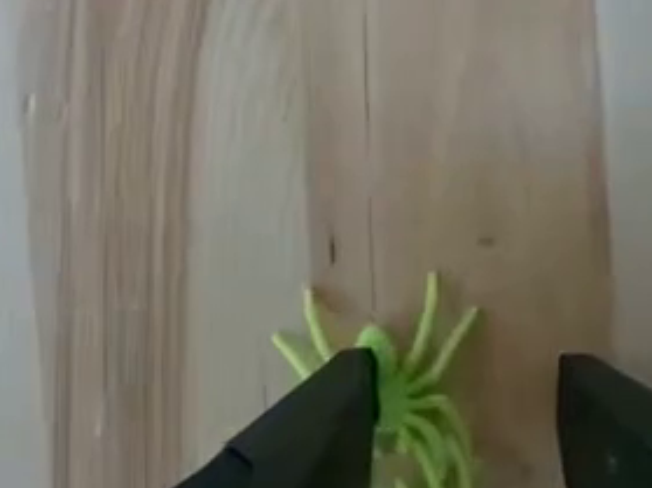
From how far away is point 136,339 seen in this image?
11.7 cm

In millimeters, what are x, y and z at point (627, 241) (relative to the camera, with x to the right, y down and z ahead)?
(43, 0, 104)

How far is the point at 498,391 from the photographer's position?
0.353 ft

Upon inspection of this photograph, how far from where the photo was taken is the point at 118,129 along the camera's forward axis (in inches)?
4.56

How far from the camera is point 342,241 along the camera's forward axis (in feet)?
0.363

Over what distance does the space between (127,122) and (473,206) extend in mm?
53

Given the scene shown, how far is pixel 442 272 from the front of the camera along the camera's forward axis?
108mm

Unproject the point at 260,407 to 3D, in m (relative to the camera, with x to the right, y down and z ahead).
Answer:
(-0.009, 0.024, 0.114)

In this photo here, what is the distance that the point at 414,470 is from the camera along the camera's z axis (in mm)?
109

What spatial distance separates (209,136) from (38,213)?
0.095 ft

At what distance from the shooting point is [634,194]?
103 millimetres

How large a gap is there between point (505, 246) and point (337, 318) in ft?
0.087

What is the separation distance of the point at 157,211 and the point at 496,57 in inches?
2.14

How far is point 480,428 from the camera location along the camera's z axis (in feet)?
0.355

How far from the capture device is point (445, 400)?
0.108 metres

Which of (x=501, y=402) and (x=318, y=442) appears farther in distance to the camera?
(x=501, y=402)

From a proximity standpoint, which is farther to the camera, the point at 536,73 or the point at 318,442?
the point at 536,73

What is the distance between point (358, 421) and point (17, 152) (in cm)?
6.8

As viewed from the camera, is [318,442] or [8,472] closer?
[318,442]

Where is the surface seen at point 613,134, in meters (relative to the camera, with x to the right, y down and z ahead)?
(0.041, -0.015, 0.104)
